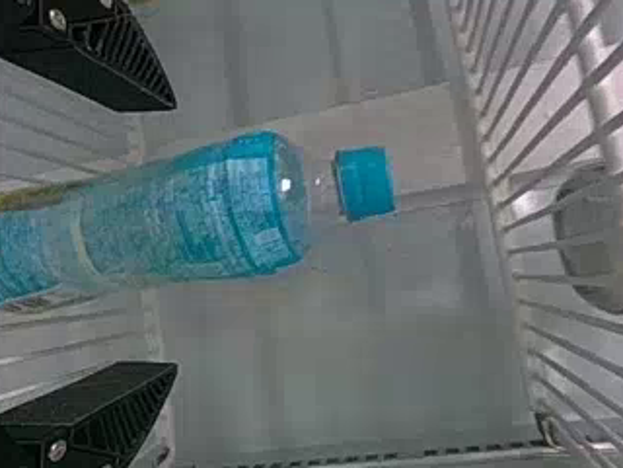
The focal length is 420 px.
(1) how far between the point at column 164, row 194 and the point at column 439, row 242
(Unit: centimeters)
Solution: around 23.3 centimetres
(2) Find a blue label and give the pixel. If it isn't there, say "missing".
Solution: column 193, row 209
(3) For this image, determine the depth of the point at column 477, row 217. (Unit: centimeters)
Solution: around 33.5 centimetres
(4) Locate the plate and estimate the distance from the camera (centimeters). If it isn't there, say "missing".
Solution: missing
